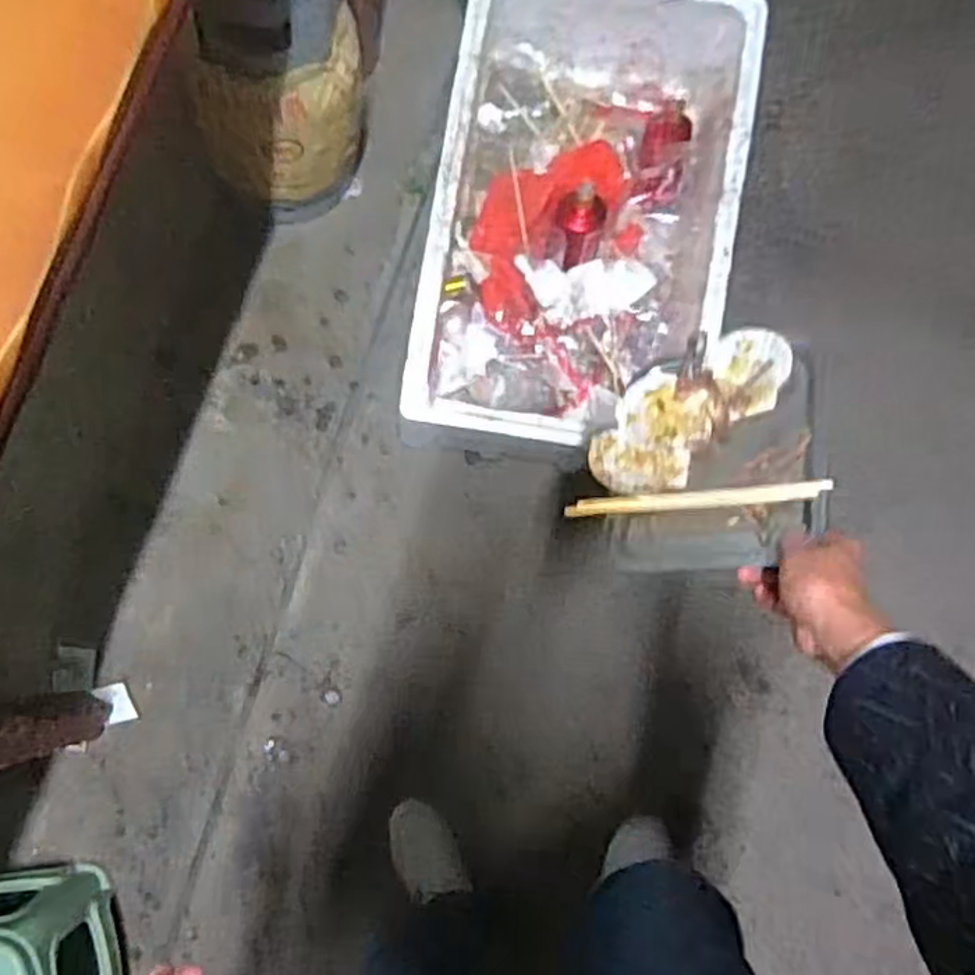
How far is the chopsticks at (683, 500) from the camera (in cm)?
76.6
